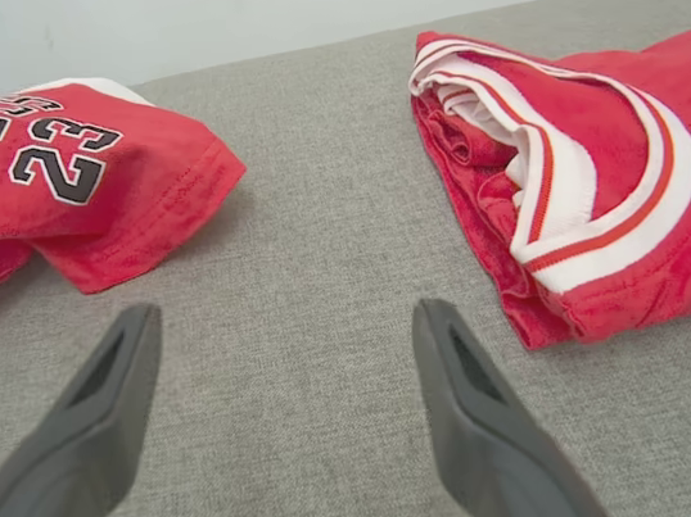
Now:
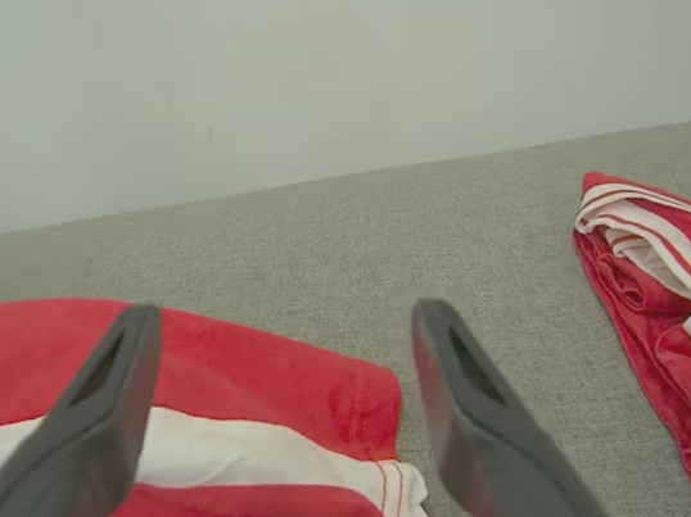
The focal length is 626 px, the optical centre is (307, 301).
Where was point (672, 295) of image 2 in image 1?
[497, 145]
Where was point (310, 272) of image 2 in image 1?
hidden
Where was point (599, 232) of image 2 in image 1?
[431, 92]
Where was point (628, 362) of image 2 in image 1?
[455, 217]
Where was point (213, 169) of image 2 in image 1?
[57, 79]
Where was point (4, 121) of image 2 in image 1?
out of view
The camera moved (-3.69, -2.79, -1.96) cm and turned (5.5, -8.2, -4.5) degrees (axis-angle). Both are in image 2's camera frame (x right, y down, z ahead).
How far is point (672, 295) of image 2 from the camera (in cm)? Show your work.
Match in image 1: (497, 145)
Lens distortion: small
Without the rotation = (497, 145) rotated by (-5.5, 8.2, 4.5) degrees = (605, 220)
Parallax in y = 220 - 295 = -75 px
Pixels from centre = 220 - 301 = -81 px
Depth = (focal length * move down - pixels from centre * move ahead) / parallax = (626 * (-2.79) - (-81) * (-1.96)) / (-75) = (-1746.54 - 158.76) / (-75) = -1905.3 / (-75) = 25.4 cm
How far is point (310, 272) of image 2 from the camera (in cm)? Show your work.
Match in image 1: hidden, so can't triangulate
Depth by eye: about 34.6 cm
